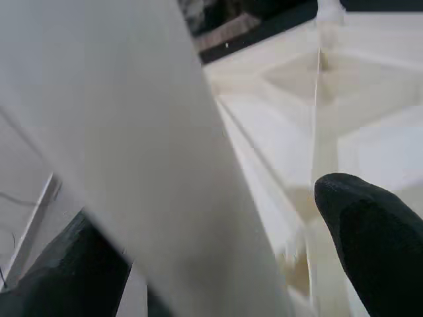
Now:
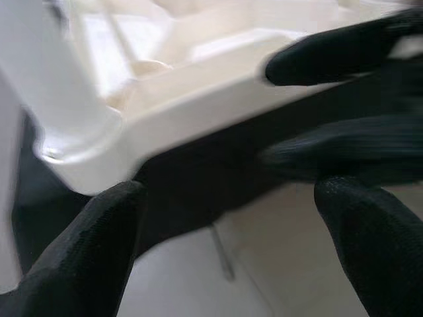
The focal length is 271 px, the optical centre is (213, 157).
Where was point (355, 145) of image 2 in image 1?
moved
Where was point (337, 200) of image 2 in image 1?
on the gripper
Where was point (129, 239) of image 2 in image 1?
on the gripper
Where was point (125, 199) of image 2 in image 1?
on the gripper
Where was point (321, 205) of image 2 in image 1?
on the gripper
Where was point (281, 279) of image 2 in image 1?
out of view
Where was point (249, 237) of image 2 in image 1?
out of view
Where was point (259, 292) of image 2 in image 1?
out of view
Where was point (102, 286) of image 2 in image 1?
on the gripper
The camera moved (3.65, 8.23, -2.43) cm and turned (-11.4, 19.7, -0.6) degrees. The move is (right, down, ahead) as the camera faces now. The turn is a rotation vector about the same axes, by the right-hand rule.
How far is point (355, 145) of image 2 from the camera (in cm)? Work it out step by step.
In image 1: it moved, so can't triangulate
Depth by eye: about 8.6 cm
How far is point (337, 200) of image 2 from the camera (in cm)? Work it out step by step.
In image 1: it moves with the camera, so can't triangulate
Depth by eye: about 8.4 cm
